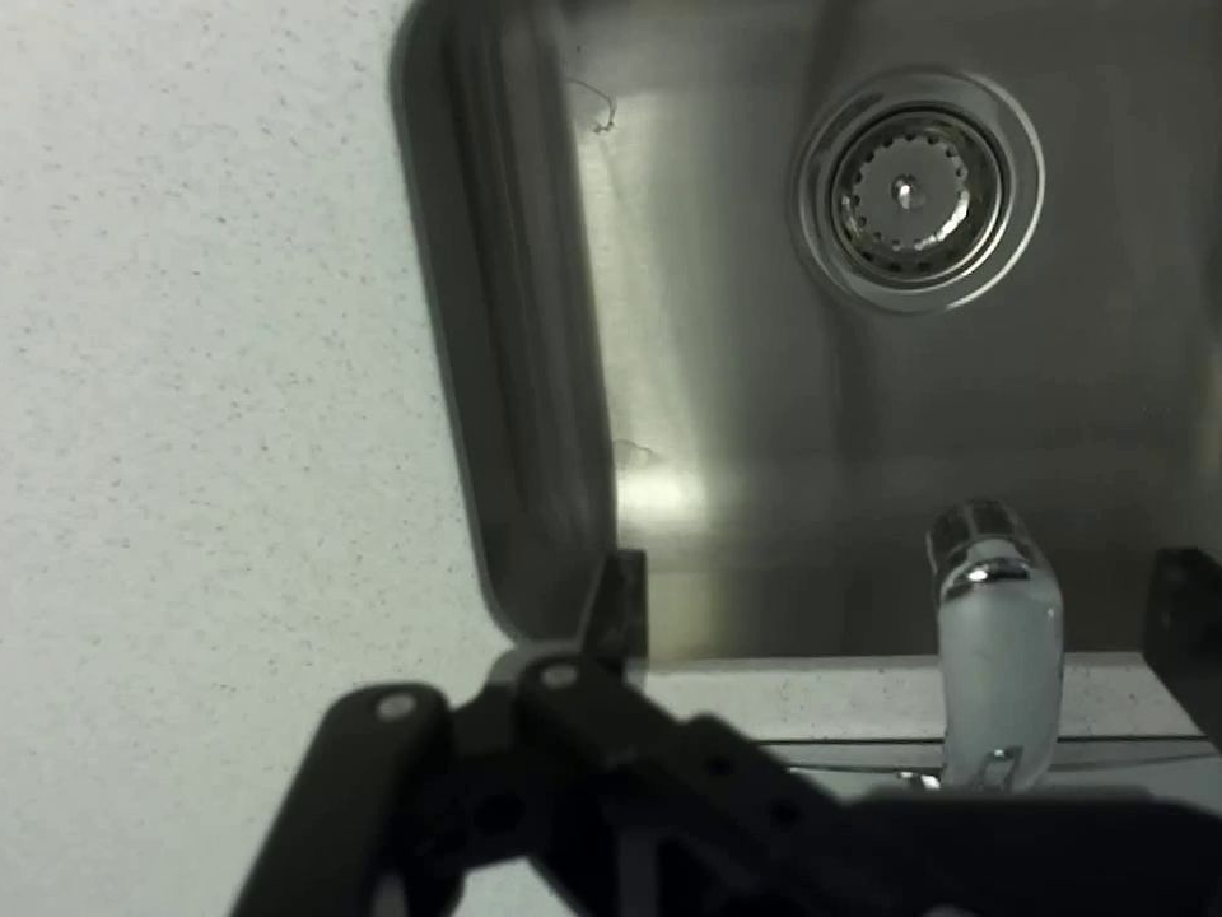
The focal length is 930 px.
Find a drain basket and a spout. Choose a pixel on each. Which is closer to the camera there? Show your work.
Drain basket: pixel (912, 192), depth ≈ 45.7 cm
Spout: pixel (1001, 636), depth ≈ 19.0 cm
Compare the depths: 19.0 < 45.7
Closer: spout
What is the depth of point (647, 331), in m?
0.482
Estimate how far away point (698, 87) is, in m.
0.435
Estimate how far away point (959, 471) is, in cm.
50.1
